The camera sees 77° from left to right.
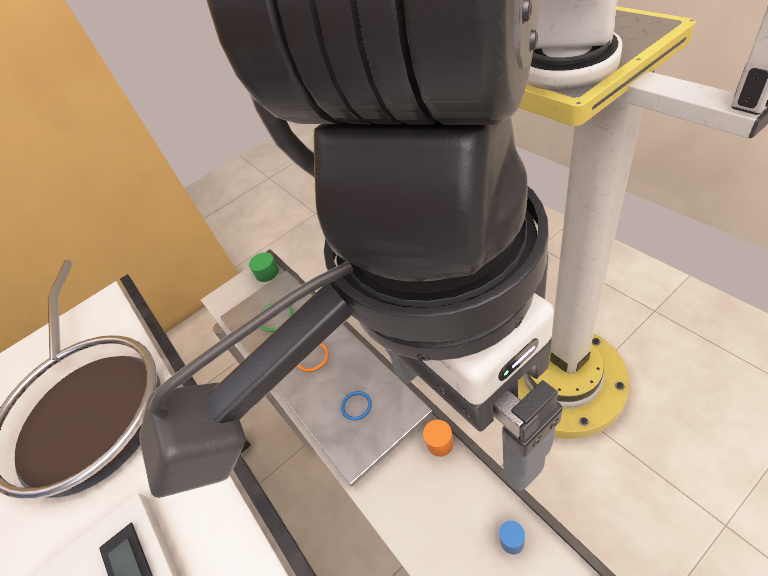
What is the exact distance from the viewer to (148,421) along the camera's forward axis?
0.141 meters

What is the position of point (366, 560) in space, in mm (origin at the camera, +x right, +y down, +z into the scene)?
(-45, 703, 1239)

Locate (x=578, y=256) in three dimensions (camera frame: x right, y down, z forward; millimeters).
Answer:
(409, -66, 1009)

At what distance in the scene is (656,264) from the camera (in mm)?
1655

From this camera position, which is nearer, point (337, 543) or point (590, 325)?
point (590, 325)

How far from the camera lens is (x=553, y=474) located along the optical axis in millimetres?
1283

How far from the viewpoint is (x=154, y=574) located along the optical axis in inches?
24.94

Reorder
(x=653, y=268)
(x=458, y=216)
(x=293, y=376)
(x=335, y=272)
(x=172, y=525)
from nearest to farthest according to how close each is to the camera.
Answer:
(x=458, y=216)
(x=335, y=272)
(x=172, y=525)
(x=293, y=376)
(x=653, y=268)

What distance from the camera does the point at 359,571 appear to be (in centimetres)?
122.5

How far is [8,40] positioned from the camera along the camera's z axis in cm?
118.5

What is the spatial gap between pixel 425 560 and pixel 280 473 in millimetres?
931

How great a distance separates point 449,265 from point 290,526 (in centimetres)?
141.0

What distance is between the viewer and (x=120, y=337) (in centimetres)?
89.0

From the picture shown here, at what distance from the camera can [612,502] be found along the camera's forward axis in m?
1.213

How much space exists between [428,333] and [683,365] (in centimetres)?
155.3

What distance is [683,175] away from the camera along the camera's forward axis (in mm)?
1680

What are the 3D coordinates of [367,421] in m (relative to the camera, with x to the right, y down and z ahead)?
(-0.025, 0.204, 0.732)

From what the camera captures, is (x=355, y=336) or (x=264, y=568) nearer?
(x=264, y=568)

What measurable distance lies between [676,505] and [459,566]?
2.882ft

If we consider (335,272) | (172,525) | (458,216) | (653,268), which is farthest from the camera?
(653,268)

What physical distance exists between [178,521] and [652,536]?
42.29 inches

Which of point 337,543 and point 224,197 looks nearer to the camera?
point 337,543

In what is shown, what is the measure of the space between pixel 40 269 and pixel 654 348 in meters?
1.909
